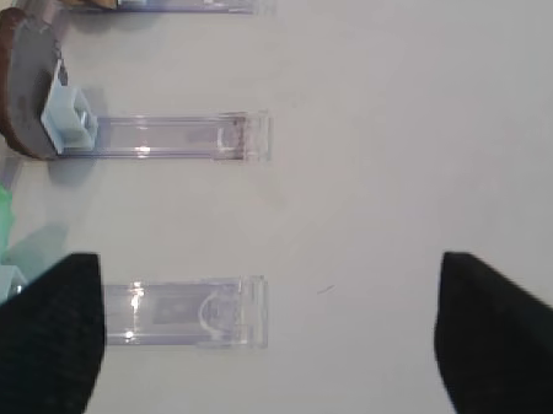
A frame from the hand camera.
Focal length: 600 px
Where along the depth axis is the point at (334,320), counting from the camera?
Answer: 13.1 inches
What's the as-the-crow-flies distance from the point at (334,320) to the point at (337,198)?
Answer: 3.2 inches
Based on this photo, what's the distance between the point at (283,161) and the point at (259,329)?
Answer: 4.5 inches
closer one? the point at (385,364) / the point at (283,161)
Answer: The point at (385,364)
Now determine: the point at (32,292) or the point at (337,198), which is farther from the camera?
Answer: The point at (337,198)
